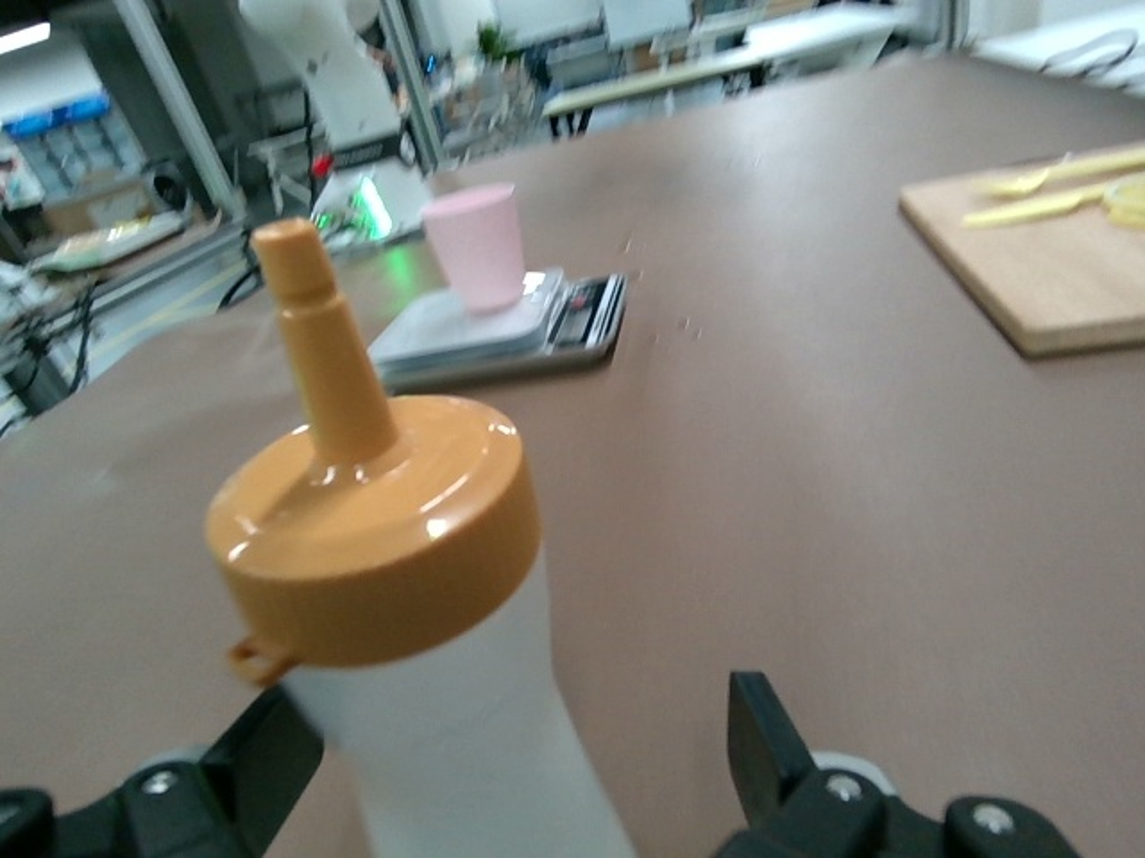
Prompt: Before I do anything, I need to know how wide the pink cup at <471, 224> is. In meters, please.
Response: 0.066

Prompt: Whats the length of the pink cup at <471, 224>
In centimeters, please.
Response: 9.5

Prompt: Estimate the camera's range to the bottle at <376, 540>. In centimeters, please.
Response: 9.4

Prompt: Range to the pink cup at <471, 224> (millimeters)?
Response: 510

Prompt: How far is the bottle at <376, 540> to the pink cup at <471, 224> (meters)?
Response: 0.452

